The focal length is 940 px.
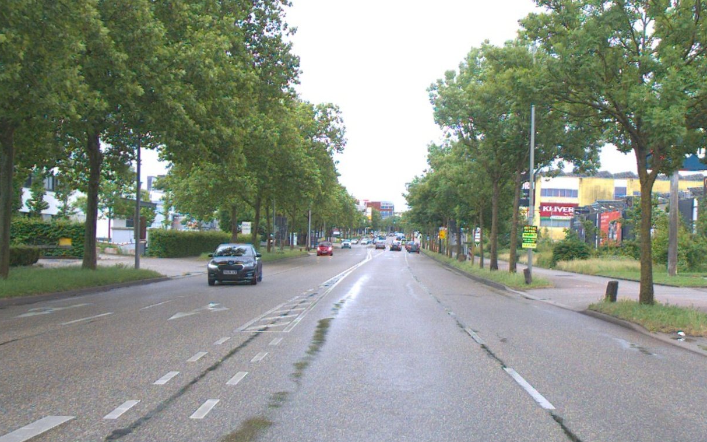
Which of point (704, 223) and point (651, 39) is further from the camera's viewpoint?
point (704, 223)

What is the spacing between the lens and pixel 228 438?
7.42m

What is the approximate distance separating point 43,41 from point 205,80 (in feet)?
22.5

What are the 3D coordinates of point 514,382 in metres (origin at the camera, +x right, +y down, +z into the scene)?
(1.85, 1.76, 10.70)

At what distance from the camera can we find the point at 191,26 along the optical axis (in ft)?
91.1

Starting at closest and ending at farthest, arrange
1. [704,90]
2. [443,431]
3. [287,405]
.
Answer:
[443,431]
[287,405]
[704,90]

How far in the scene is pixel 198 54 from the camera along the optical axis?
25.6 meters

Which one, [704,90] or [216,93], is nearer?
[704,90]

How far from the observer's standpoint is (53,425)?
7948 millimetres

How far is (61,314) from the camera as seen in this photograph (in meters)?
20.1

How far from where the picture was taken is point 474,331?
16.6m

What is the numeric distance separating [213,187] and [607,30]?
42.0 m

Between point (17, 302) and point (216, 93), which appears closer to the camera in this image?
point (17, 302)

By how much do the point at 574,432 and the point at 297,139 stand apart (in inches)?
2176

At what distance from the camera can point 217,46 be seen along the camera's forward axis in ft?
87.4

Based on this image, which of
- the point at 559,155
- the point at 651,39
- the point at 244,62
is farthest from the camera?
the point at 559,155

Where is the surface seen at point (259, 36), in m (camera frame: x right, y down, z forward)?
(-3.37, -6.31, 34.17)

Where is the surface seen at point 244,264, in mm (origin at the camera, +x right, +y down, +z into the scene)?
(-3929, 1504, 34163)

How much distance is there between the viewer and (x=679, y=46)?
19.1 metres

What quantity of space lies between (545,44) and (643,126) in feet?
10.1

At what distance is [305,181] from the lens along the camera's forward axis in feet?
212

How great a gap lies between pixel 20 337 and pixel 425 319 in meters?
7.87

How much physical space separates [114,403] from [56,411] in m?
0.56
